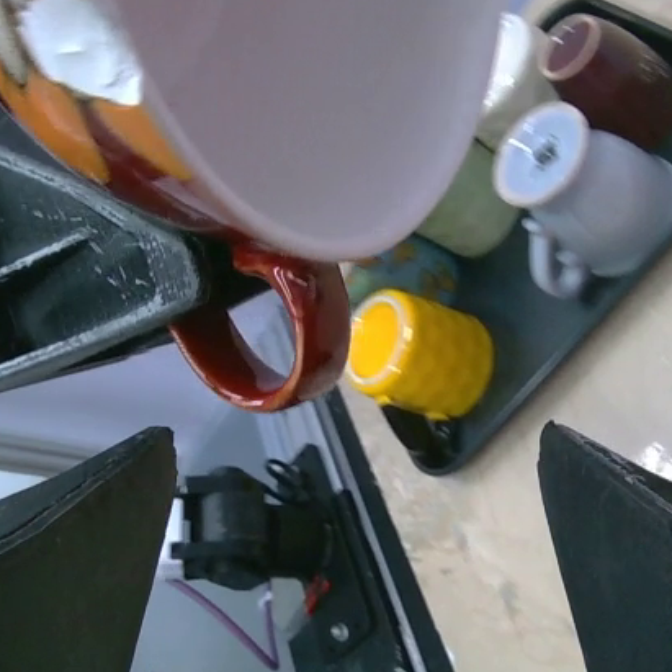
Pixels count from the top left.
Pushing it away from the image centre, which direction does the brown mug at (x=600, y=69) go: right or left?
Right.
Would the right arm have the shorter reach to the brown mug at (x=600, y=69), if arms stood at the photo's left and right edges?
Yes.
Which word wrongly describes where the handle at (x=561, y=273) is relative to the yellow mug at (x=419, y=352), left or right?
Left.
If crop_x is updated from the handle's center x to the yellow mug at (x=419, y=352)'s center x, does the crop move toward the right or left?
Left.
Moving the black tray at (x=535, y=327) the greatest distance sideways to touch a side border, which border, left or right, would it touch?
Left.
